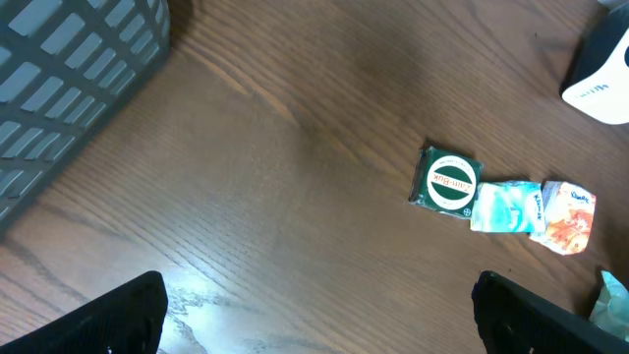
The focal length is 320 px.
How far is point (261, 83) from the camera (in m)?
0.336
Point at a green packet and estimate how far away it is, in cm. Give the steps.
Location: (446, 178)
Opposite edges: (438, 210), (454, 154)
Apparent span = √((454 - 438)² + (210 - 154)²) = 58 px
Real span ≈ 6.2 cm
Depth = focal length · real span / apparent span = 320 · 6.2 / 58 = 34.2 cm
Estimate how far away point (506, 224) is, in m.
0.330
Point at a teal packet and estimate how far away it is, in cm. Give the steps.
Location: (507, 211)
Opposite edges: (474, 206), (543, 206)
Apparent span = 543 - 474 = 69 px
Real span ≈ 7.5 cm
Depth = focal length · real span / apparent span = 320 · 7.5 / 69 = 34.8 cm
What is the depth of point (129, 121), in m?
0.313
